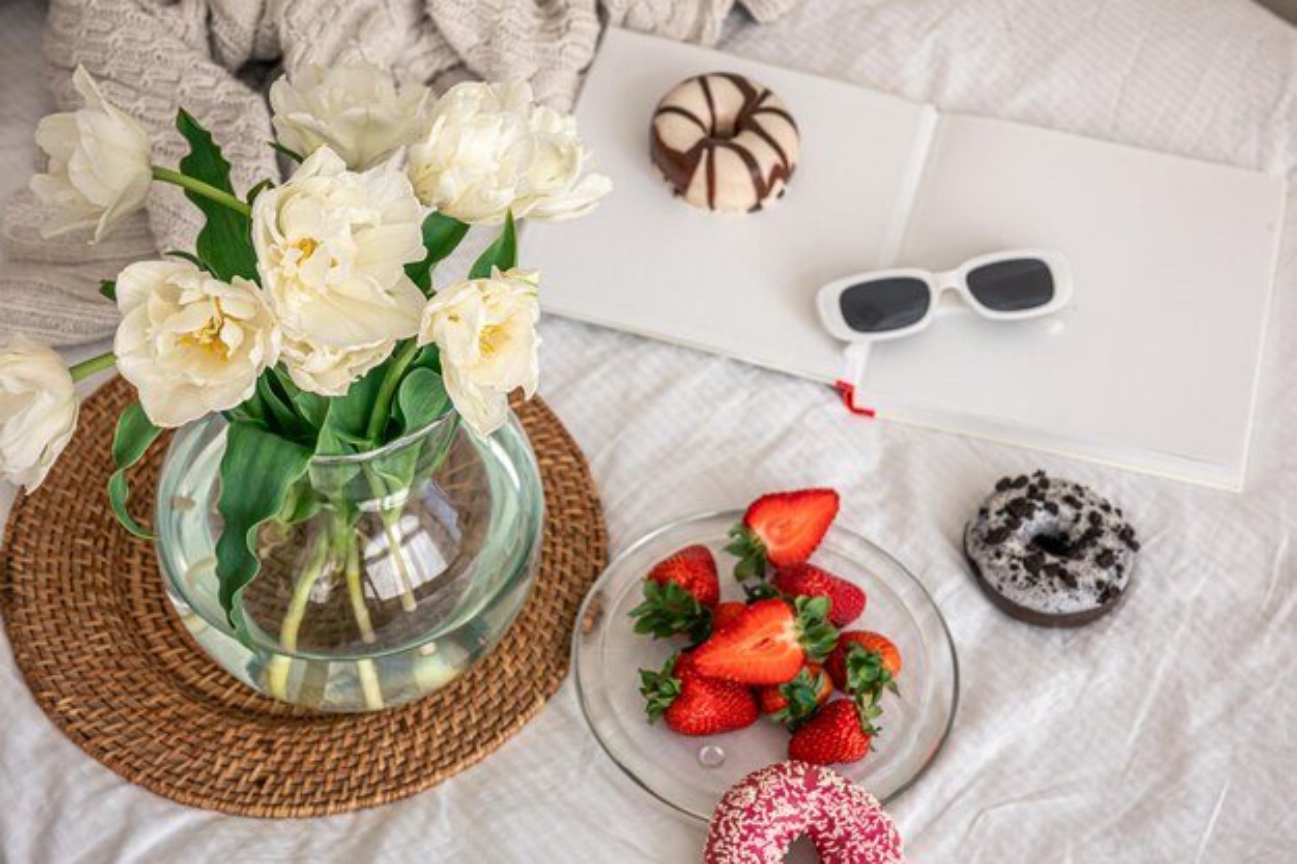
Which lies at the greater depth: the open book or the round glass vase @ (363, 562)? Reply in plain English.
The farther one is the open book.
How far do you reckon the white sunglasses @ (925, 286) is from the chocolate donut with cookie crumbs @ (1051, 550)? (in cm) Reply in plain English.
My estimate is 18 centimetres.
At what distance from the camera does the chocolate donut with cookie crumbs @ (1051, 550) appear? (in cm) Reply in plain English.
Approximately 128 centimetres.
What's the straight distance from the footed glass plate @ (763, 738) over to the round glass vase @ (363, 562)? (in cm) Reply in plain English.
Approximately 23 centimetres.
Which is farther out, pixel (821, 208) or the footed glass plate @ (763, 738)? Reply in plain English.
Pixel (821, 208) is the farther one.
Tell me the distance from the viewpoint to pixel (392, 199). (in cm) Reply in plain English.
Depth: 97 centimetres.
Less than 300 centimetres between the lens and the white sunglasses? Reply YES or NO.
YES.
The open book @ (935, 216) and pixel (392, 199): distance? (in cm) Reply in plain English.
Straight line: 53 centimetres.
